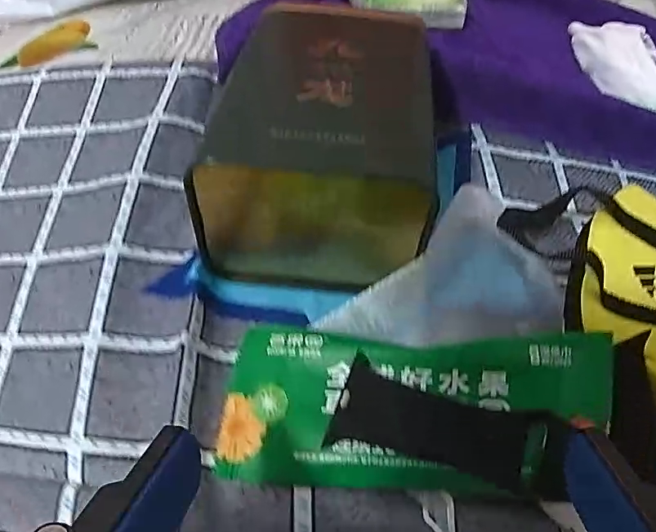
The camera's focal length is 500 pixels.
Q: What's the distance to pixel (358,17) from the camera position?
A: Approx. 20.6 cm.
Q: Tell me by how much pixel (651,130) is farther from the camera than pixel (153,479).
A: Approx. 14.7 cm.
Q: Which object lies further away from the lens, pixel (147,489) or pixel (7,190)?
A: Pixel (7,190).
Q: Is pixel (621,83) less than 20 cm from the camera?
A: No.
Q: I'd like the distance from the camera to pixel (432,1).
A: Approx. 30.8 cm.
Q: Using depth, how far is pixel (358,17) from pixel (153,479)?
A: Approx. 19.9 cm.
